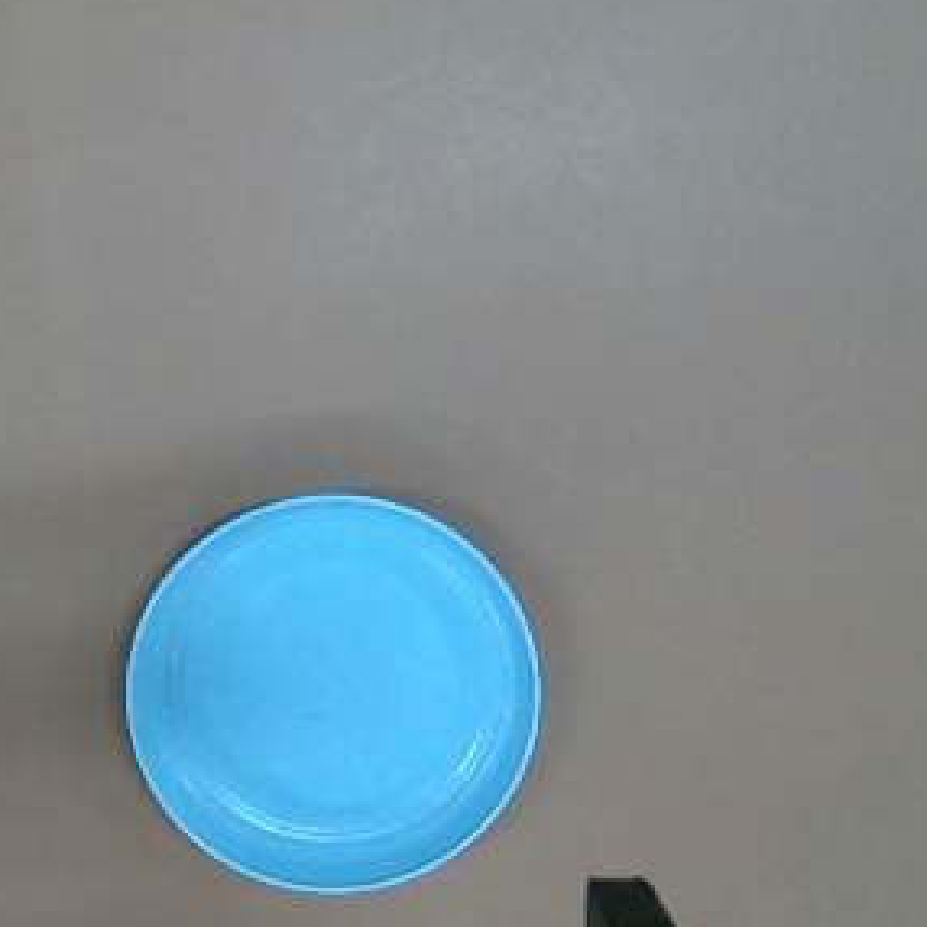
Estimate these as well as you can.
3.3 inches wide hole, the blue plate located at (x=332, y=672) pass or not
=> no
